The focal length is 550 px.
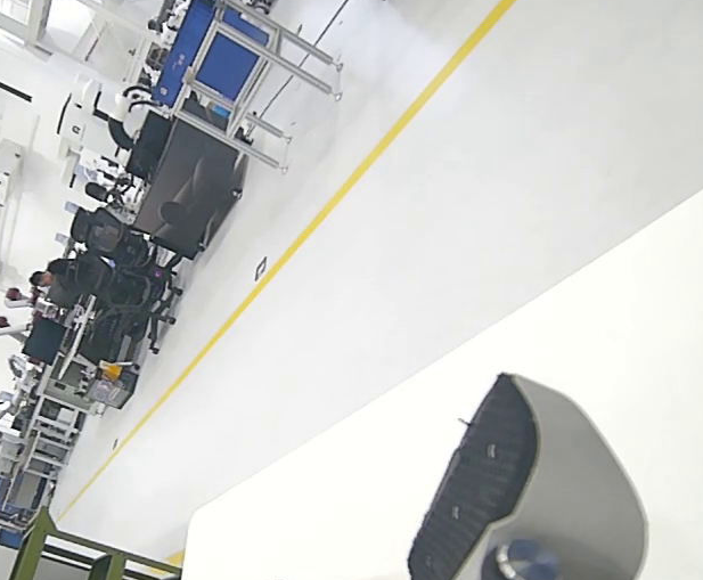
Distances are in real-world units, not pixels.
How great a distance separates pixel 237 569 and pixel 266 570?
87mm

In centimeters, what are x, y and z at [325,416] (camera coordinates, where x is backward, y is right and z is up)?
(-194.4, -9.8, -44.2)

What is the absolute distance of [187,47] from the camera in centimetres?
306.2

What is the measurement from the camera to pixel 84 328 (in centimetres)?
374.6

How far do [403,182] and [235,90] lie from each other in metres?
1.724

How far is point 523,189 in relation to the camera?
167.1 centimetres

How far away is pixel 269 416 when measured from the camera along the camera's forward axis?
227.1cm

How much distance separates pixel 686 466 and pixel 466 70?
6.951ft

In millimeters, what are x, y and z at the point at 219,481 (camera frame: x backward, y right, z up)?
(-2357, -599, -864)

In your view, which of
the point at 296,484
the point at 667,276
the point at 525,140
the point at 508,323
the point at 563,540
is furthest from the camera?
the point at 525,140

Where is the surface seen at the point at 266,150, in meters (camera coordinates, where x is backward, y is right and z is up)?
(-3.915, -0.613, 0.963)

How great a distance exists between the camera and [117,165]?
3.841 meters

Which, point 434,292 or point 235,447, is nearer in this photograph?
point 434,292

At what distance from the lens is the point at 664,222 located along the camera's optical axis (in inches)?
17.72

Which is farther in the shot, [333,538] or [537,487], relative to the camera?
[333,538]

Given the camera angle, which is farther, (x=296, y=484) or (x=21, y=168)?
(x=21, y=168)

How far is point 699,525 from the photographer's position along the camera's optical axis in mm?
335

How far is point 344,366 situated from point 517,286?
0.712 m

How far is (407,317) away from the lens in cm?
183.6

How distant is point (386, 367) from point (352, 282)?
1.743ft

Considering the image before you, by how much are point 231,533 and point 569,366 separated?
0.545 meters

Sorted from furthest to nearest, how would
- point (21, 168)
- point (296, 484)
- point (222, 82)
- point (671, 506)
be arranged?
point (21, 168)
point (222, 82)
point (296, 484)
point (671, 506)

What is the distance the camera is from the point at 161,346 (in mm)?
4158
